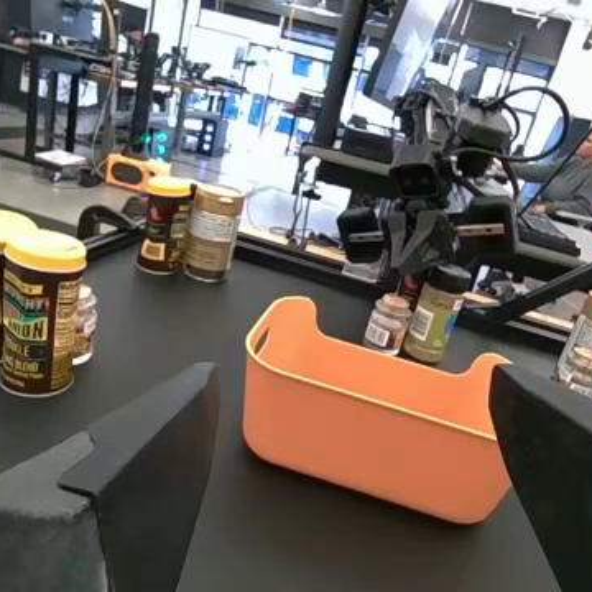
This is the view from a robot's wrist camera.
Question: Camera distance of the yellow-lidded jar near (45,254)?
Answer: 13.5 in

Question: The yellow-lidded jar near (45,254) — real length?
Answer: 4.6 in

